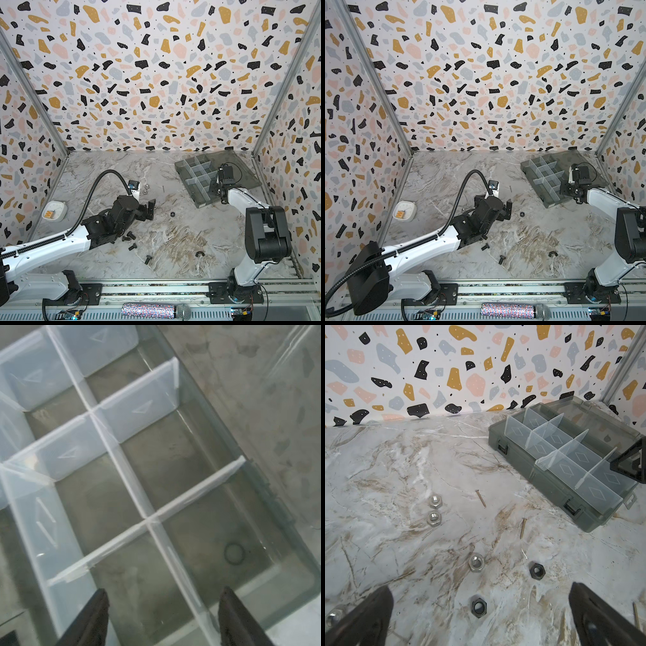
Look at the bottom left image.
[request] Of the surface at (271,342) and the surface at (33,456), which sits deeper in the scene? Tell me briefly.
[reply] The surface at (271,342) is further away.
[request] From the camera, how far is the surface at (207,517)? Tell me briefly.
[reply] It's 17.0 cm away.
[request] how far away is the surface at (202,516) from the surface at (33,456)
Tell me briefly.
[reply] It comes to 12.7 cm.
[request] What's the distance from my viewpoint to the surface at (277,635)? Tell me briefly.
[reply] It's about 15.2 cm away.
